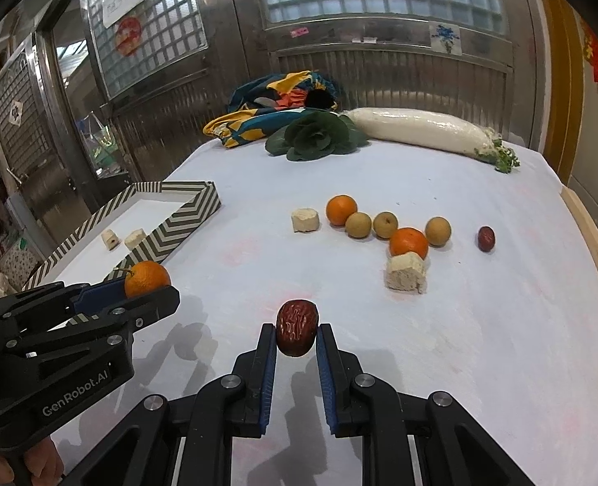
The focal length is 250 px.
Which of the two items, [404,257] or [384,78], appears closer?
[404,257]

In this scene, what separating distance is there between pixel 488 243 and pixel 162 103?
104.1 centimetres

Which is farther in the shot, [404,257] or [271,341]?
[404,257]

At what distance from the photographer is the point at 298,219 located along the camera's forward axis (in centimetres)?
24.8

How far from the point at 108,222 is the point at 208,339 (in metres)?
0.346

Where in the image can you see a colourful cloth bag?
(272, 98)

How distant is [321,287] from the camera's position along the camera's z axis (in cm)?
19.8

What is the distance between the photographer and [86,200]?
4.663 ft

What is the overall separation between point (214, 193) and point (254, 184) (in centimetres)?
7.1

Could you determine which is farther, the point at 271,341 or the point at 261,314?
the point at 261,314

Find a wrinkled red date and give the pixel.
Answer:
(296, 327)

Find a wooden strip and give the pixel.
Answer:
[595, 243]

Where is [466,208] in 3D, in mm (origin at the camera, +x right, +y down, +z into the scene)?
(198, -46, 255)

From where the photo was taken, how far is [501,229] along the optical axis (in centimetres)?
22.0

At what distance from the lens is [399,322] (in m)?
0.163

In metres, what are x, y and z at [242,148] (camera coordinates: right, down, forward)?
(-0.121, -0.208, 0.520)

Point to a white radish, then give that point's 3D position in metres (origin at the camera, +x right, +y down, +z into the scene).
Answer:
[421, 130], at (0.215, -0.203, 0.384)

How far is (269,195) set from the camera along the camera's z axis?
1.070 feet

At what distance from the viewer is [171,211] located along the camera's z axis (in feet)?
1.118

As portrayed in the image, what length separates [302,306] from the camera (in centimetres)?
12.0

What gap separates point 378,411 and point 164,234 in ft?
0.859
